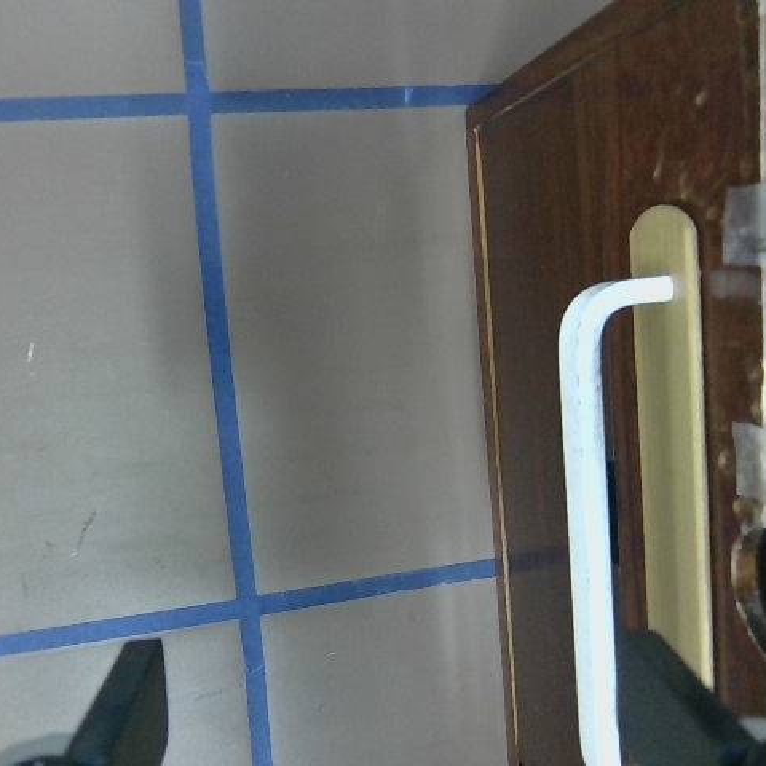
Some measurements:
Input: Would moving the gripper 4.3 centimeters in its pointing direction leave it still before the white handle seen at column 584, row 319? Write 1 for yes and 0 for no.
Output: 1
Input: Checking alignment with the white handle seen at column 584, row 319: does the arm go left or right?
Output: right
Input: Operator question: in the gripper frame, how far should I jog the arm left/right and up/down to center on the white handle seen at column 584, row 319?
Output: right by 6.1 centimeters / up by 7.0 centimeters
